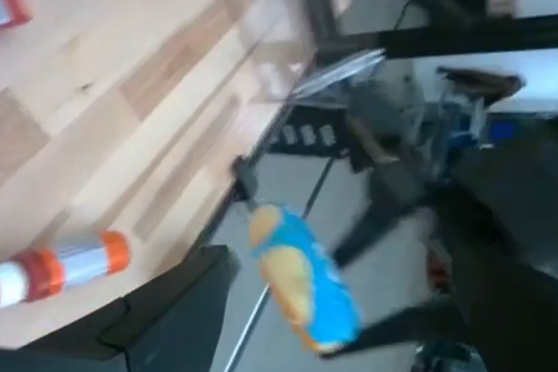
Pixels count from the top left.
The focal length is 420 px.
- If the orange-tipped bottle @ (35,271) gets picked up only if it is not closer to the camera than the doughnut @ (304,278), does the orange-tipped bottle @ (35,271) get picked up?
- Yes.
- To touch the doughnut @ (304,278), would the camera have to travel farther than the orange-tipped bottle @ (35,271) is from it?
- No.
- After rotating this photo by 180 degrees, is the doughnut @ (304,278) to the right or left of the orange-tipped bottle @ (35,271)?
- Left.
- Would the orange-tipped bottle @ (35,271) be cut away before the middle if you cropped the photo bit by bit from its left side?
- Yes.
